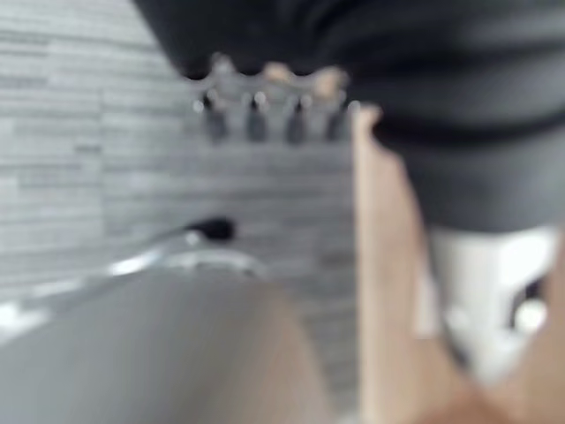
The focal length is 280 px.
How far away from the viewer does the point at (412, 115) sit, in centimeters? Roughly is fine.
9 cm
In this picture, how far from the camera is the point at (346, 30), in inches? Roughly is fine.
3 in
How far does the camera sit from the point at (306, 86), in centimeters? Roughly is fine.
20 cm
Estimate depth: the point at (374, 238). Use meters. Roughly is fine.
0.61 m
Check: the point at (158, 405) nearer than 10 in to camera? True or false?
True
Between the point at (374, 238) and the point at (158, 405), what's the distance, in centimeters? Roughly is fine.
54 cm
